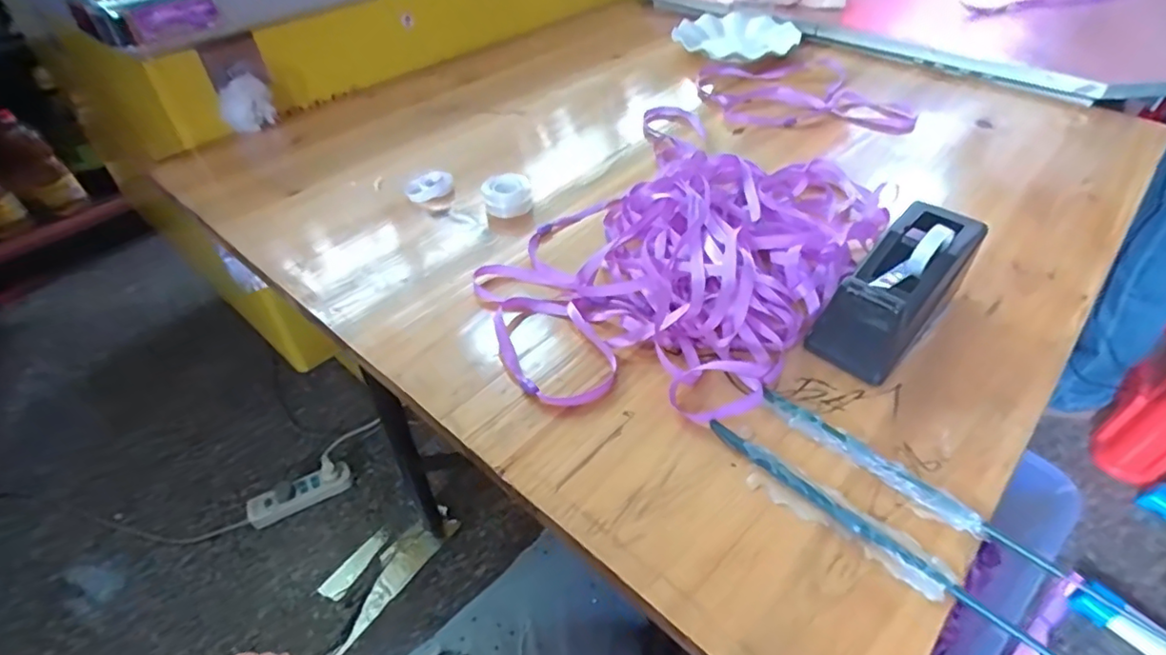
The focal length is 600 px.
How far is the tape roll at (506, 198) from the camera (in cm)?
61.0
